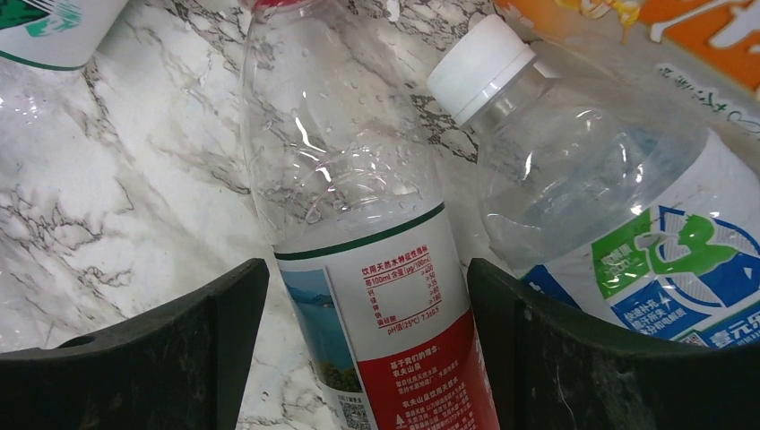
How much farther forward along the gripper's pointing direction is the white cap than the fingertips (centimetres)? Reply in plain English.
2.3 centimeters from the fingertips.
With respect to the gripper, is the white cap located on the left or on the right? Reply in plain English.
I'd say right.
